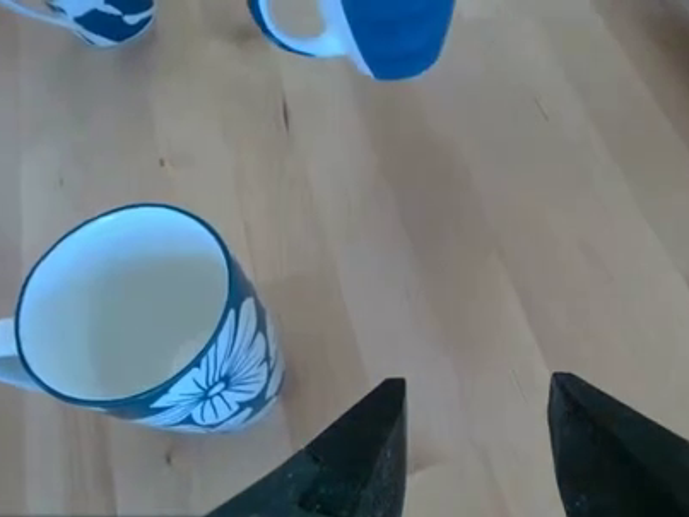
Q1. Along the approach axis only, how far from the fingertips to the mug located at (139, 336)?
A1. 0.100 metres more.

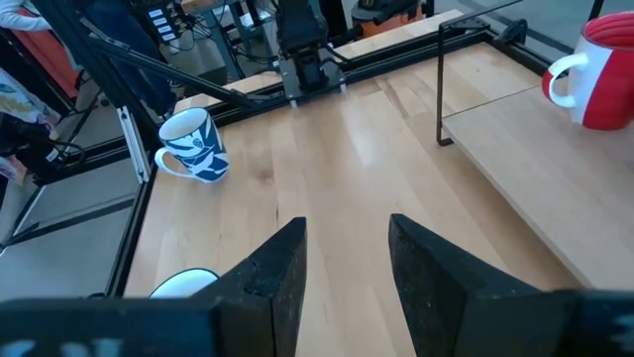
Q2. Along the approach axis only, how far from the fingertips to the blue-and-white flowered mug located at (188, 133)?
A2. 0.380 metres more.

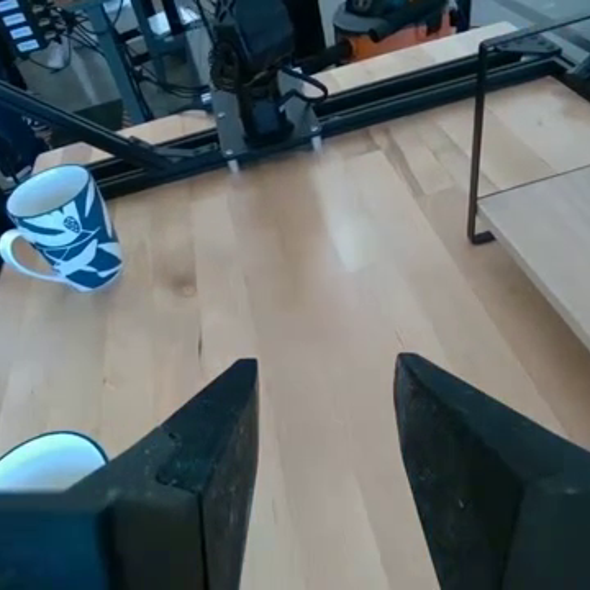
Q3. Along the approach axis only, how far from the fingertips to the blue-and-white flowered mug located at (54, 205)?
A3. 0.384 metres more.

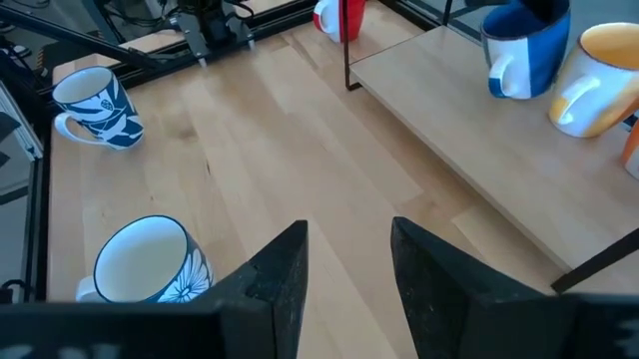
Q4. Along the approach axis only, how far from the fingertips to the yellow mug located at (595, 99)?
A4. 0.245 metres more.

